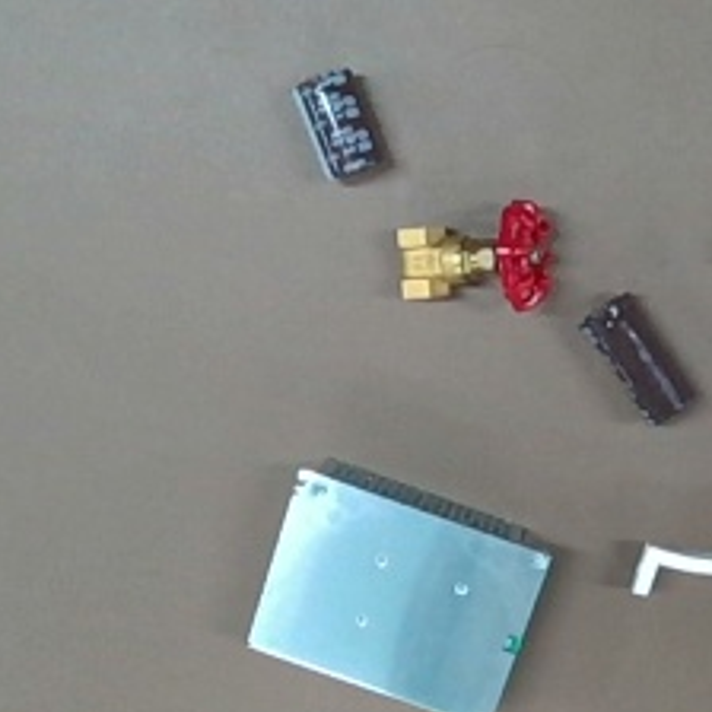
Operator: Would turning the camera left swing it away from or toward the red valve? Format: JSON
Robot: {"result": "away from"}
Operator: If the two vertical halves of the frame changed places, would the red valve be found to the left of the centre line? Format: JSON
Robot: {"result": "yes"}
